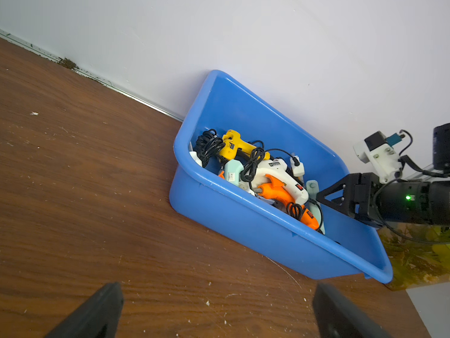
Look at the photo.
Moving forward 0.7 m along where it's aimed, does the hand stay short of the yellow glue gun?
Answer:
no
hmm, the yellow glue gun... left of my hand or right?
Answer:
right
